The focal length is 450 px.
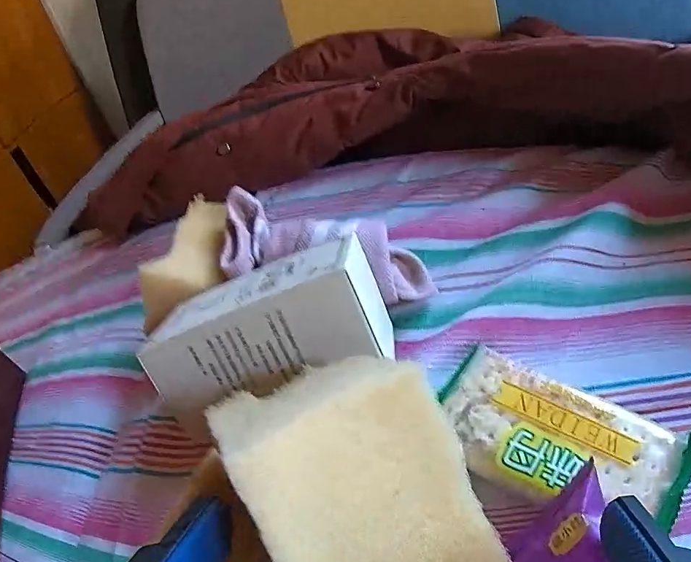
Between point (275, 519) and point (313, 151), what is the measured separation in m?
0.29

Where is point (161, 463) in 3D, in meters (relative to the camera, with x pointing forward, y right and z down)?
(0.202, -0.097, 0.087)

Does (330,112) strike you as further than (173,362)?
Yes

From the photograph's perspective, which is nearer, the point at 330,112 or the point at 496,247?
the point at 496,247

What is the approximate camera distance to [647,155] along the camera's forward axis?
0.25 m

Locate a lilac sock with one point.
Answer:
[306, 238]

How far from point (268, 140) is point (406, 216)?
13.1cm

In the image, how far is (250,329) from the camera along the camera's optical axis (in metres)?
0.16

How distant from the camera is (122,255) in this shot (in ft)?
1.27

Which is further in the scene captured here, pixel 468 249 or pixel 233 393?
pixel 468 249

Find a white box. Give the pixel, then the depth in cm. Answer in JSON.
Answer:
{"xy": [265, 334], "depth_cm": 16.1}

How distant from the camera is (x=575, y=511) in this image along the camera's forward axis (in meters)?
0.10

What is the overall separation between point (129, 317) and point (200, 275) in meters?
0.13

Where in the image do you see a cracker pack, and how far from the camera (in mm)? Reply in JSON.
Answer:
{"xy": [557, 440], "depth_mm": 136}

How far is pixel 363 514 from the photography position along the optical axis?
0.296 ft

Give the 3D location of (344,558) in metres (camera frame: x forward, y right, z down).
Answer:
(0.084, -0.002, 0.059)

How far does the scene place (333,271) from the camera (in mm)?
152

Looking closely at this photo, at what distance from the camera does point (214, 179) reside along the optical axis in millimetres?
345

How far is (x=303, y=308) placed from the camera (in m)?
0.16

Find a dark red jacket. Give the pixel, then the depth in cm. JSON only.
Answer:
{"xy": [564, 97], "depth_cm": 25.1}

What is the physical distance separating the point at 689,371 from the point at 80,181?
981 millimetres
